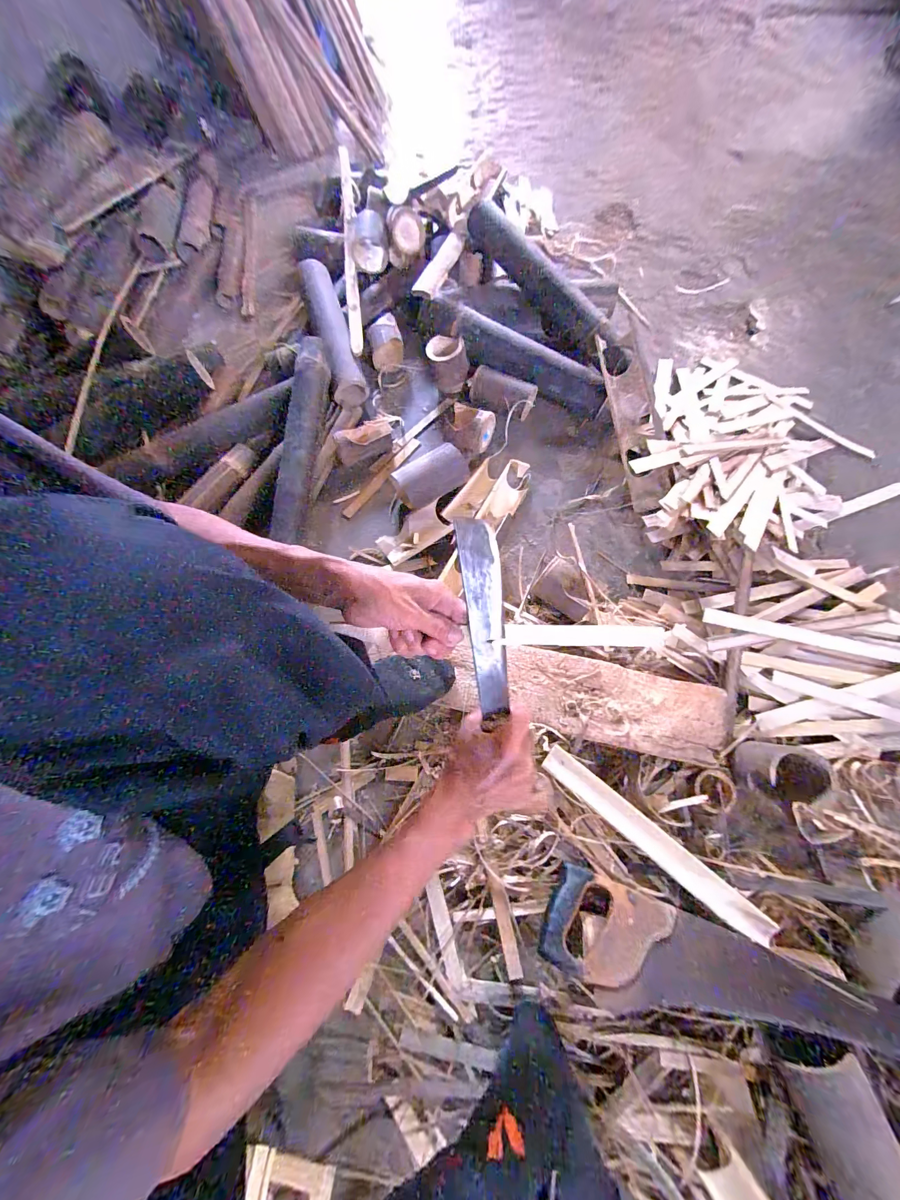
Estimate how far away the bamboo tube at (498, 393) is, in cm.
78.5
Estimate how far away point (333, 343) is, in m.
0.809
